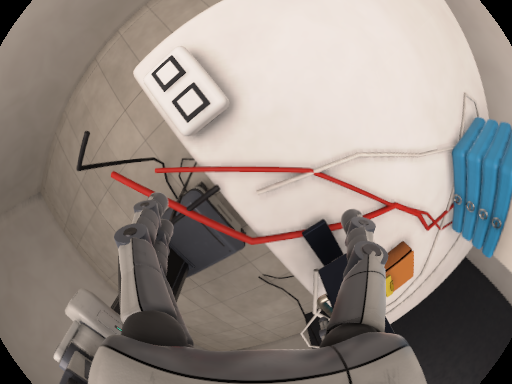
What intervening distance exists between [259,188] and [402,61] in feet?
1.44

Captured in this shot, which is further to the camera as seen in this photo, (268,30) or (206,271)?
(206,271)

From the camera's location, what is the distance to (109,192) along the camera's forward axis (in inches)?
44.38

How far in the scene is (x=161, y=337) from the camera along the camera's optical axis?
2.8 cm

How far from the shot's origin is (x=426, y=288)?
526mm

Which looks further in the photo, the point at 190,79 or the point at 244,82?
the point at 244,82

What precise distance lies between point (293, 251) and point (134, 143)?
121.9 cm

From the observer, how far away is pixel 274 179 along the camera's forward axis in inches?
12.37

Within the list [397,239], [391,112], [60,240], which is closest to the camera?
[391,112]

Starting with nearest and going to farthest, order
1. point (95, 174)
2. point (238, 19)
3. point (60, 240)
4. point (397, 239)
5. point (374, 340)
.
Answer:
point (374, 340) → point (238, 19) → point (397, 239) → point (95, 174) → point (60, 240)

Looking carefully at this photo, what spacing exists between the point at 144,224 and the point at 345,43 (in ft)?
1.31

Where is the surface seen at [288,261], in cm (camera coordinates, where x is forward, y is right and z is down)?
(38.2, 7.5, 16.0)

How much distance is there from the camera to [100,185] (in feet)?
3.62

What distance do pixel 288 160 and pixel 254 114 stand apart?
98mm

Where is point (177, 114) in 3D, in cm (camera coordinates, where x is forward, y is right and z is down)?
(23.0, -11.7, -11.5)

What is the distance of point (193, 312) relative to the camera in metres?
1.66

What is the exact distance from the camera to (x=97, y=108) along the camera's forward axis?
2.897 feet

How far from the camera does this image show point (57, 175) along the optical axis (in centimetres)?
104.5

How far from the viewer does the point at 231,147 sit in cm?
29.3

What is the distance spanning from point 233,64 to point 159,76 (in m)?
0.12

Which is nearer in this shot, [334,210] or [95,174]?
[334,210]

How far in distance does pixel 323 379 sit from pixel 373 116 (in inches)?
14.93

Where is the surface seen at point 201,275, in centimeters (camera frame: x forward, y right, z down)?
(141.3, -48.6, 74.4)
